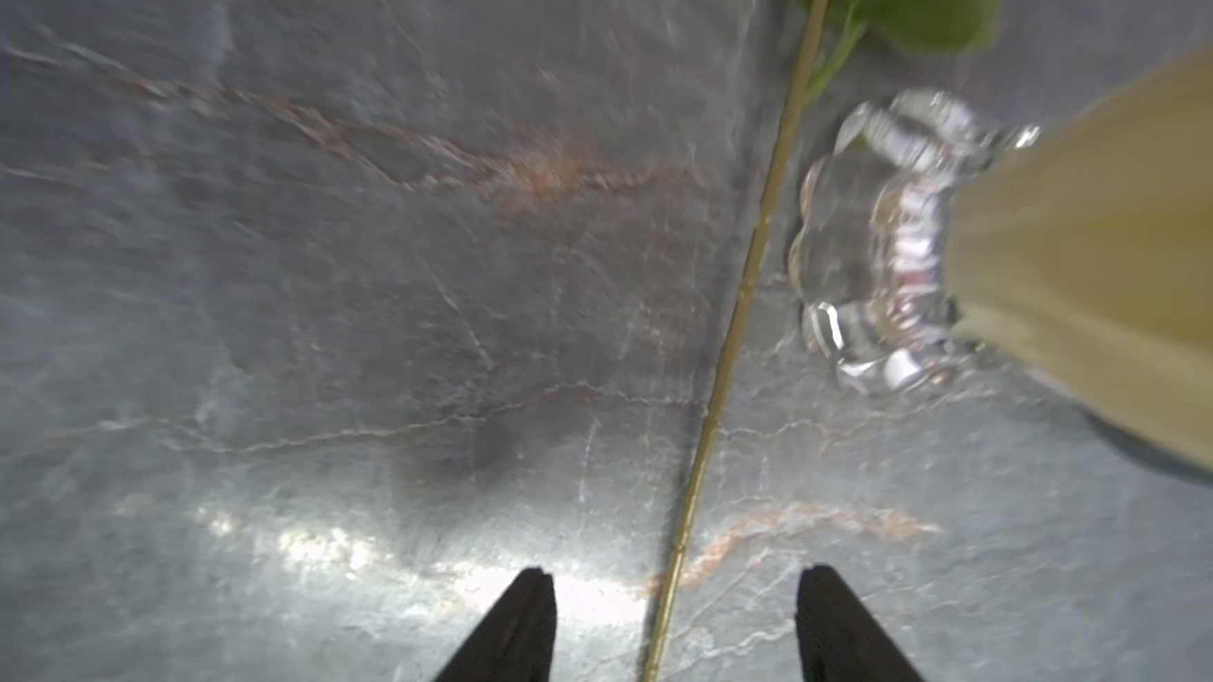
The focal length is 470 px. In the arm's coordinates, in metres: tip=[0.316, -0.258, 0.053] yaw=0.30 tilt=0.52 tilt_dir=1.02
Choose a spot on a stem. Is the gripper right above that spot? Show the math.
Stem: pixel (854, 30)
Spot straight below the gripper: (615, 503)
Offset right in the picture ≈ 0.062 m
Offset up in the picture ≈ 0.119 m
Picture right, in the arm's axes = (cos(yaw), sin(yaw)) = (cos(0.30), sin(0.30)) = (0.955, 0.296)
Picture up, in the arm's axes = (-sin(yaw), cos(yaw)) = (-0.296, 0.955)
Move = offset right × picture right + offset up × picture up = 0.062 × (0.955, 0.296) + 0.119 × (-0.296, 0.955) = (0.024, 0.132) m
Target = tip + move = (0.316, -0.258) + (0.024, 0.132) = (0.340, -0.126) m
Distance to move = √(0.024² + 0.132²) = 0.134 m
Lined up (within 0.02 m)? 0.134 ≥ 0.02, so no
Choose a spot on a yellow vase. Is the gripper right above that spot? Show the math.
Yellow vase: pixel (1135, 251)
Spot straight below the gripper: (615, 503)
Offset right in the picture ≈ 0.063 m
Offset up in the picture ≈ 0.064 m
Picture right, in the arm's axes = (cos(yaw), sin(yaw)) = (cos(0.30), sin(0.30)) = (0.955, 0.296)
Picture up, in the arm's axes = (-sin(yaw), cos(yaw)) = (-0.296, 0.955)
Move = offset right × picture right + offset up × picture up = 0.063 × (0.955, 0.296) + 0.064 × (-0.296, 0.955) = (0.041, 0.080) m
Target = tip + move = (0.316, -0.258) + (0.041, 0.080) = (0.357, -0.178) m
Distance to move = √(0.041² + 0.080²) = 0.090 m
Lined up (within 0.02 m)? 0.090 ≥ 0.02, so no
